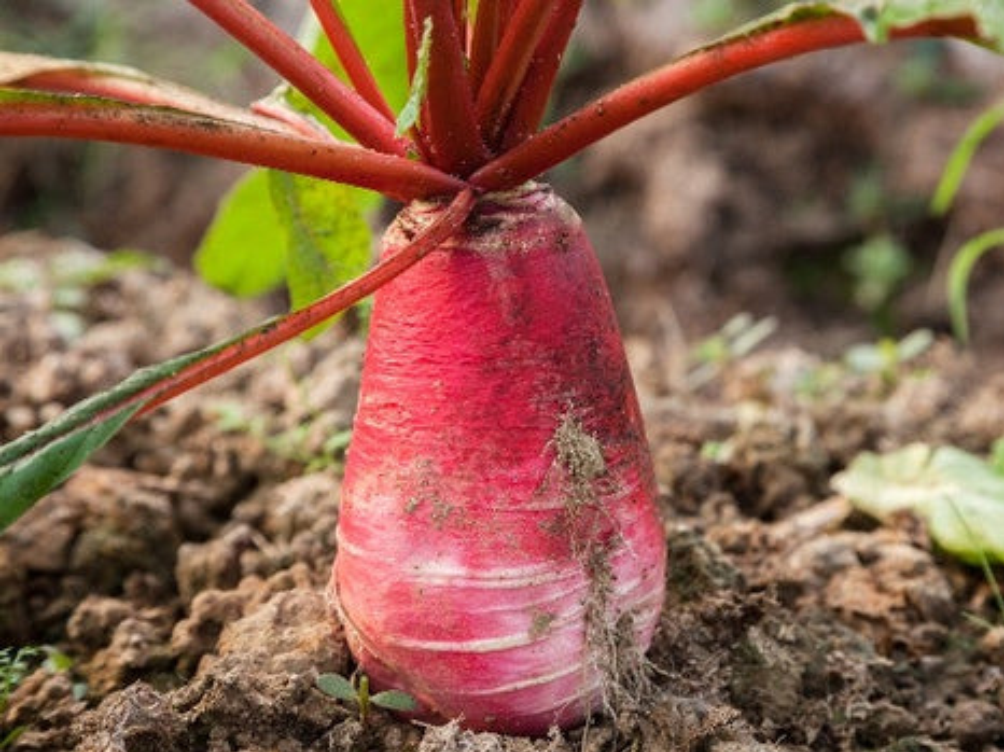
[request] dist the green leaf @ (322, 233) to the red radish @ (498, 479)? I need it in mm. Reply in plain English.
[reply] The straight-line distance between the green leaf @ (322, 233) and the red radish @ (498, 479) is 97 millimetres.
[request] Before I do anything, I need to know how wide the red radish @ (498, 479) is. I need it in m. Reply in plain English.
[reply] The red radish @ (498, 479) has a width of 0.069 metres.
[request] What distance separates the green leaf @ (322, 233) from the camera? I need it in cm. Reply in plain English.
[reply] Along the camera's viewing axis, the green leaf @ (322, 233) is 50.8 centimetres out.
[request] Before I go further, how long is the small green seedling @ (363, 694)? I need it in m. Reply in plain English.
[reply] The longest side of the small green seedling @ (363, 694) is approximately 0.024 metres.
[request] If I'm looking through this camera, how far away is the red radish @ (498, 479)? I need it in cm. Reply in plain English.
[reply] The red radish @ (498, 479) has a depth from the camera of 44.9 centimetres.
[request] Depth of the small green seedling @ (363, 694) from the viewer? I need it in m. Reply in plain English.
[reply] In this image, the depth of the small green seedling @ (363, 694) is roughly 0.453 metres.
